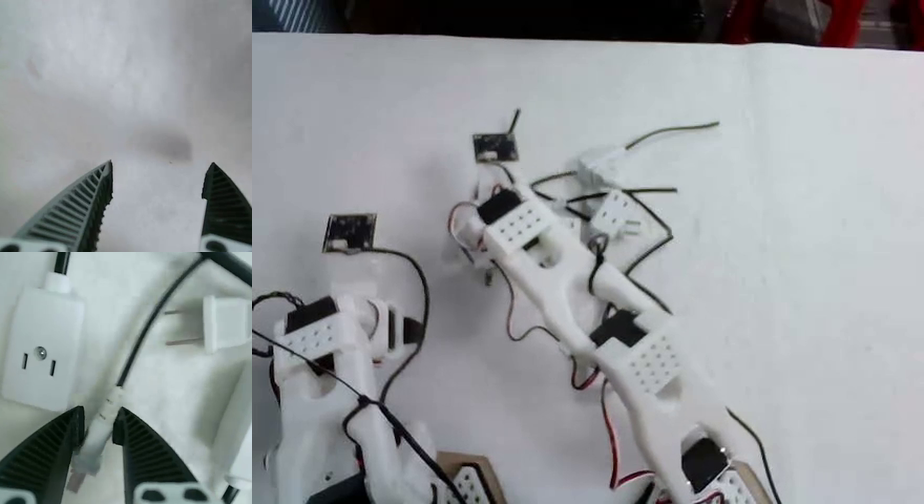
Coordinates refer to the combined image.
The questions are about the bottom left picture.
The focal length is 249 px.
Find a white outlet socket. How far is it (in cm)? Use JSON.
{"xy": [42, 351], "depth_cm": 11.8}
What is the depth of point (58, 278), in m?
0.111
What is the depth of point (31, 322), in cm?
11.5
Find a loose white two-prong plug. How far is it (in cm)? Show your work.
Pixel: (225, 321)
Opposite edges: (218, 349), (222, 297)
Span in the image = sqrt((222 - 218)^2 + (349 - 297)^2) = 52 px
Real span: about 2.1 cm
Depth = focal length * real span / span in the image = 249 * 2.1 / 52 = 10.1 cm
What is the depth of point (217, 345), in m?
0.104
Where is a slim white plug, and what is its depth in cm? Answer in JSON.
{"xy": [94, 443], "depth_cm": 11.9}
